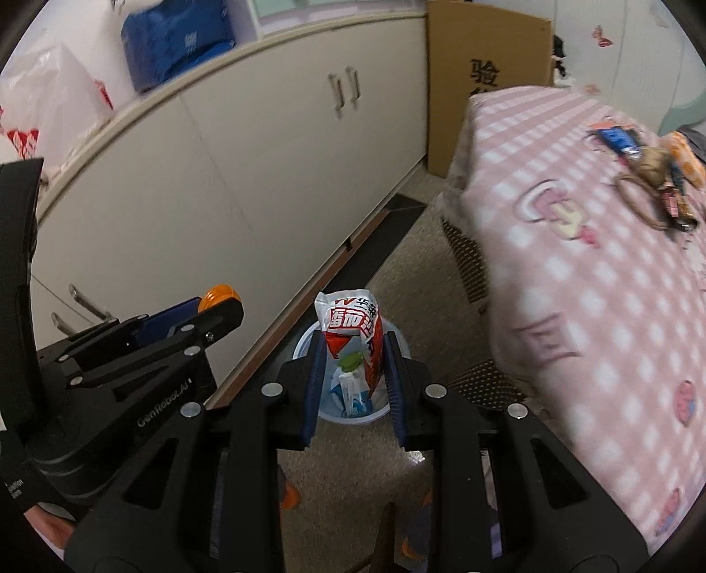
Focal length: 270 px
Seen from the camera, the spot at pixel (x=422, y=123) lies further off than the spot at pixel (x=336, y=339) by about 88 centimetres.
The z-distance from the camera to the spot at pixel (x=419, y=493) is 54 centimetres.
The z-distance from the camera to the spot at pixel (x=496, y=212) is 13 centimetres.
The spot at pixel (x=245, y=91) and the spot at pixel (x=496, y=212) are 49 centimetres apart.
The camera sees the spot at pixel (x=191, y=286) at a depth of 50 centimetres.
